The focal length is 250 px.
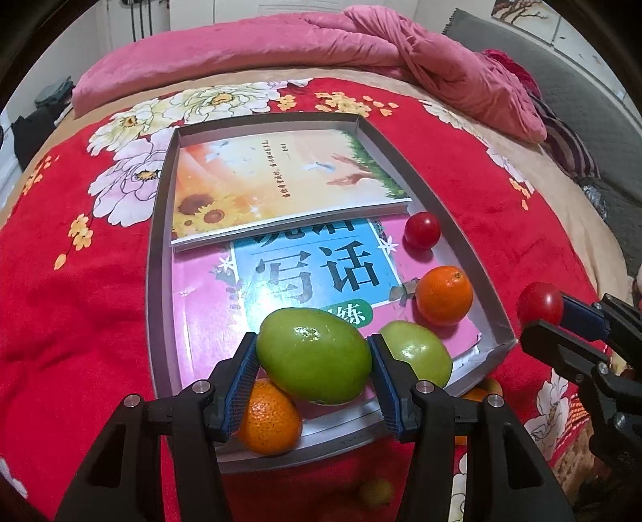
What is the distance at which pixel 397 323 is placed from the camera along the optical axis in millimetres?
130

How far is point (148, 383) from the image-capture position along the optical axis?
119mm

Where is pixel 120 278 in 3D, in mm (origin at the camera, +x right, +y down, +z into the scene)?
(-145, 3, 143)

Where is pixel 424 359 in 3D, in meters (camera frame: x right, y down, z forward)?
(0.057, 0.044, 0.115)

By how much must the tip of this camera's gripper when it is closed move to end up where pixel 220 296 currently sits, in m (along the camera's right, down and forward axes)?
(-0.062, -0.021, 0.022)

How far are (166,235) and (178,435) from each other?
0.147 metres

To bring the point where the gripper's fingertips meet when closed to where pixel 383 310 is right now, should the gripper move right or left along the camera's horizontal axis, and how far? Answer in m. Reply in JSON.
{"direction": "right", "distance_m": 0.047}

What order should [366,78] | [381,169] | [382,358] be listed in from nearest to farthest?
1. [382,358]
2. [381,169]
3. [366,78]

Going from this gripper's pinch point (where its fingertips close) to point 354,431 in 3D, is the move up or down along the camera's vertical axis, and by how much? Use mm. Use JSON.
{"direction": "down", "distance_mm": 55}

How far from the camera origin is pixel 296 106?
0.288 meters

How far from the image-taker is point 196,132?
0.710 ft

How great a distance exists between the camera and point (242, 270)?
6.45 inches

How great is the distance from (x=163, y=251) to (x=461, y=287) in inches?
7.92

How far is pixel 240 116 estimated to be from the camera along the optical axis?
225 mm

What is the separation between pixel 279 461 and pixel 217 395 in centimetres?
4.9

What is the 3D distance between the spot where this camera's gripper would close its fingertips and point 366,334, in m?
0.040

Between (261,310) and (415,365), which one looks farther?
(261,310)

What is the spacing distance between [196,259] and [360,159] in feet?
0.620

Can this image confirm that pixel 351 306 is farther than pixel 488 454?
Yes

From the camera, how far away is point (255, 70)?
1.356 feet

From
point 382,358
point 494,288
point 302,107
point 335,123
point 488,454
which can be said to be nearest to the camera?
point 488,454

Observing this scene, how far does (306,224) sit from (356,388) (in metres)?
0.129

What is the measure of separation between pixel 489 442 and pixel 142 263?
218mm

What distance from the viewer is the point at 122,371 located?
11.9 centimetres

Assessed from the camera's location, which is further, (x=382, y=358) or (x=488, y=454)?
(x=382, y=358)

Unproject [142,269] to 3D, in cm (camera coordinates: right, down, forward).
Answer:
(-12.9, -0.4, 15.1)

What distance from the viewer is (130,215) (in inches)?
6.62
